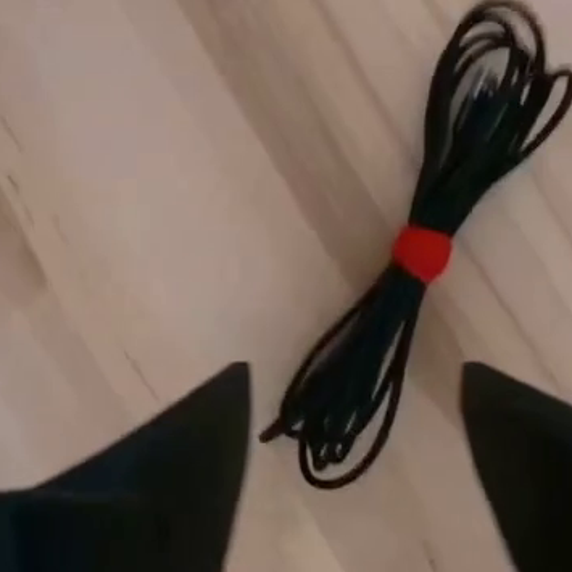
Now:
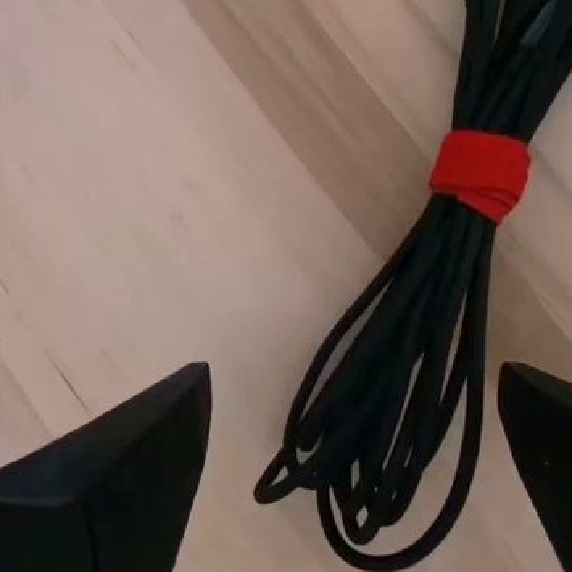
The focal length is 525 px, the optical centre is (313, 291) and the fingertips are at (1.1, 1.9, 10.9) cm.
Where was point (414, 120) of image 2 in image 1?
[377, 190]
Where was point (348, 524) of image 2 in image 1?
[315, 464]
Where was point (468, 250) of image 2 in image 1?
[406, 299]
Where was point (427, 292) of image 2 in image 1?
[377, 325]
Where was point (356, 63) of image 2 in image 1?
[342, 145]
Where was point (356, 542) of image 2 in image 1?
[316, 470]
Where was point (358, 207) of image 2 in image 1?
[335, 245]
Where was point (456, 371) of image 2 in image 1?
[388, 375]
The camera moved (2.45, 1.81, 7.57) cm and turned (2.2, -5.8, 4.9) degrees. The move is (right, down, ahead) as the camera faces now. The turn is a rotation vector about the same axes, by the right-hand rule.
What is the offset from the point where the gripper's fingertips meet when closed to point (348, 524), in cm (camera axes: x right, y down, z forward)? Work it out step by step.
Match in image 1: (315, 464)
Lens distortion: small
Without the rotation = (315, 464) rotated by (-2.2, 5.8, -4.9) degrees = (385, 485)
Parallax in y = 485 - 524 = -39 px
Pixels from centre = 485 - 291 = 194 px
Depth = (focal length * move down - pixels from centre * move ahead) / parallax = (525 * 1.81 - 194 * 7.57) / (-39) = (950.25 - 1468.58) / (-39) = -518.33 / (-39) = 13.3 cm
Right of the camera = (x - centre x) * depth / focal length = (348 - 313) * 13.3 / 525 = 0.9 cm
Down from the camera = (y - centre y) * depth / focal length = (524 - 291) * 13.3 / 525 = 5.9 cm
From the fingertips = (right, down, depth) - fingertips = (0.9, 5.9, 13.3) - (1.1, 1.9, 10.9) = (-0.2, 4.0, 2.4) cm
Between the fingers? no
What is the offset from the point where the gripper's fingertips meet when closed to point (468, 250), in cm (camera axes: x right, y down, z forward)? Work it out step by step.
Match in image 1: (406, 299)
Lens distortion: small
Without the rotation = (406, 299) rotated by (-2.2, 5.8, -4.9) degrees = (463, 309)
Parallax in y = 309 - 250 = 59 px
Pixels from centre = 309 - 291 = 18 px
Depth = (focal length * move down - pixels from centre * move ahead) / parallax = (525 * 1.81 - 18 * 7.57) / 59 = (950.25 - 136.26) / 59 = 813.99 / 59 = 13.8 cm
Right of the camera = (x - centre x) * depth / focal length = (468 - 313) * 13.8 / 525 = 4.1 cm
Down from the camera = (y - centre y) * depth / focal length = (250 - 291) * 13.8 / 525 = -1.1 cm
From the fingertips = (right, down, depth) - fingertips = (4.1, -1.1, 13.8) - (1.1, 1.9, 10.9) = (3.0, -3.0, 2.9) cm
Between the fingers? no
